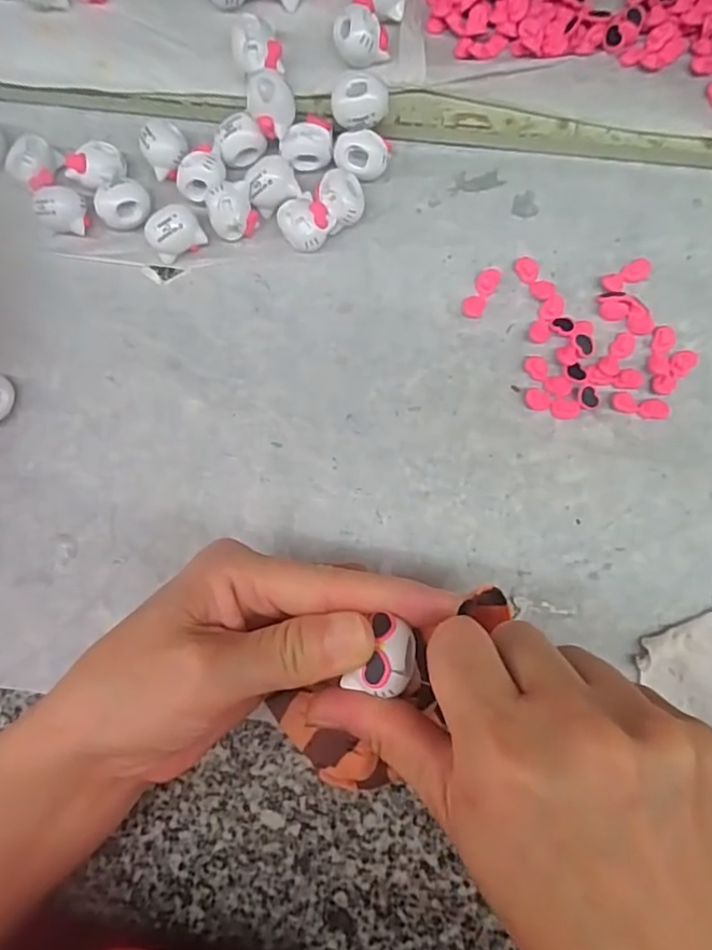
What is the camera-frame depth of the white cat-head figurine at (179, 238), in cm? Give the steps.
Opposite edges: (148, 243), (196, 217)
True size across the view ≈ 2.7 cm
Size in pixels = √((196 − 148)² + (243 − 217)²) = 55 px
Focal length ≈ 610 px
Distance from the camera = focal length × true size ÷ size in pixels = 610 × 2.7 ÷ 55 = 29.9 cm
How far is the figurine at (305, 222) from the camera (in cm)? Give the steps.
Opposite edges: (288, 199), (320, 248)
True size across the view ≈ 2.8 cm
Size in pixels = √((320 − 288)² + (248 − 199)²) = 59 px
Distance from the camera = focal length × true size ÷ size in pixels = 610 × 2.8 ÷ 59 = 28.9 cm
